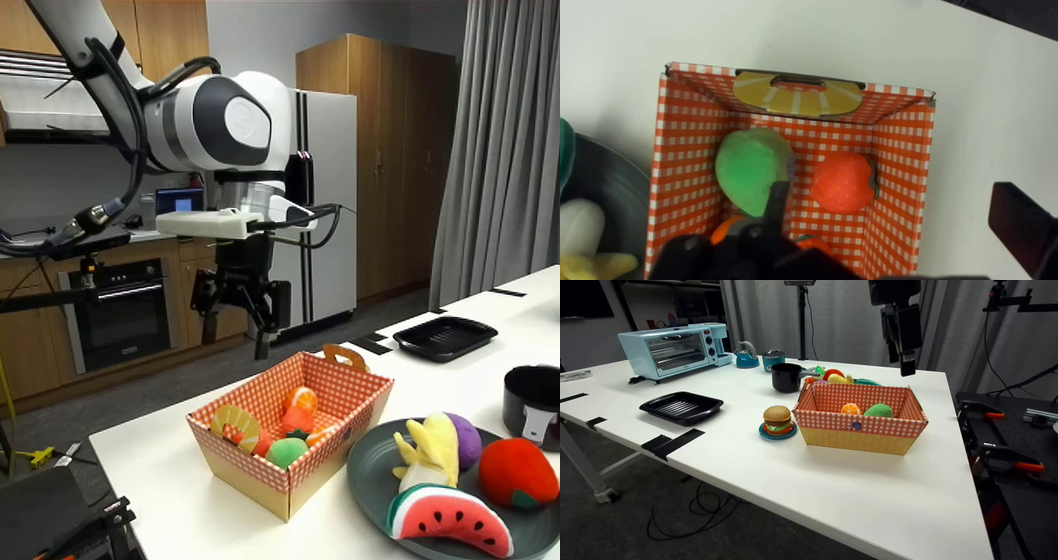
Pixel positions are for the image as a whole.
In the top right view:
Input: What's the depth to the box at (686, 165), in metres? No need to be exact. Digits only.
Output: 0.28
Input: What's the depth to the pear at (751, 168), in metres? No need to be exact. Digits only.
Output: 0.28
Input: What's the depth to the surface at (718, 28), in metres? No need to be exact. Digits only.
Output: 0.34
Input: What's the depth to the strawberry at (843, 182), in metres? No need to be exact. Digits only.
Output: 0.29
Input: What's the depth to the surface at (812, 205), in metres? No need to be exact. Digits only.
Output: 0.34
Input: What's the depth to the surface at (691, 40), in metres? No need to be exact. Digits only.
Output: 0.34
